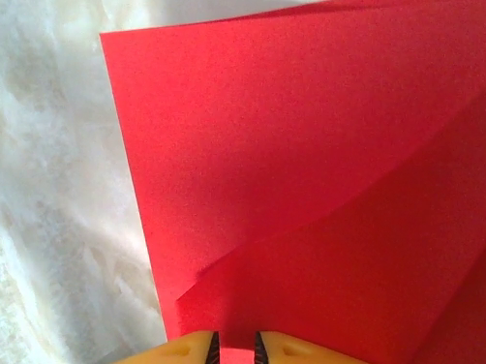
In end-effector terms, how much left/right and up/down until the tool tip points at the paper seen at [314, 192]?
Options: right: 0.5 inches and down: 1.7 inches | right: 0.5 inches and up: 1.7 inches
right: 0.5 inches and up: 1.7 inches
